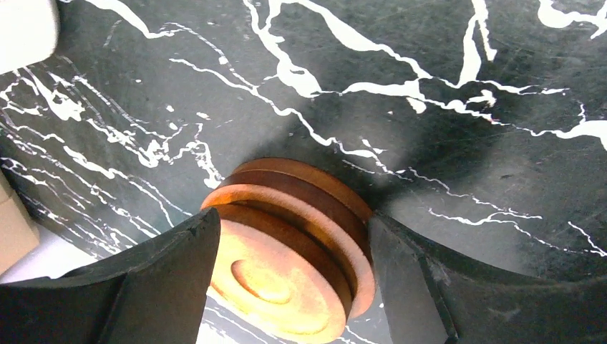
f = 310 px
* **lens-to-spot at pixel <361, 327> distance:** 23 cm
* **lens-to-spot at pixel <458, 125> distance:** 12 cm
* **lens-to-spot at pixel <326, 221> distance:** 14 cm
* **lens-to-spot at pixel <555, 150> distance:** 11 cm
